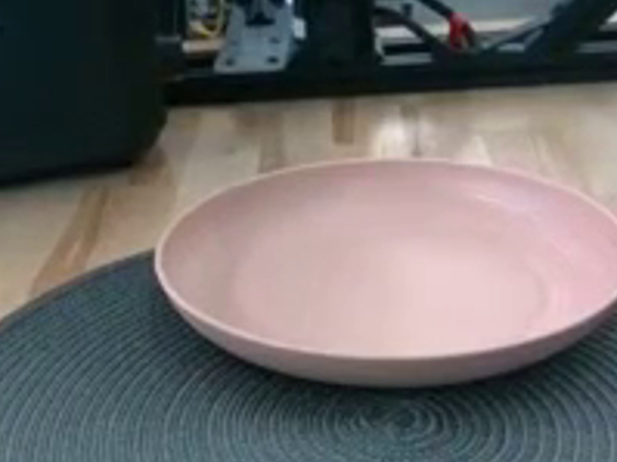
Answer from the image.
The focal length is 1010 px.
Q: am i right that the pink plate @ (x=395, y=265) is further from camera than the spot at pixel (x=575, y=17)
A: Nope.
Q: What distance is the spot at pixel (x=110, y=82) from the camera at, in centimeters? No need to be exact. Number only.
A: 58
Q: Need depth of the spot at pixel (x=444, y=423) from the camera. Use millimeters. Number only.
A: 371
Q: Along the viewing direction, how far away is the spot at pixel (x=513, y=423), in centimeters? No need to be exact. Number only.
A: 37
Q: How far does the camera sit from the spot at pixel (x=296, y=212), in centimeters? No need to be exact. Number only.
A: 52
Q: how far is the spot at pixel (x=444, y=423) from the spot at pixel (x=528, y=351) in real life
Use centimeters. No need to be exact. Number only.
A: 4
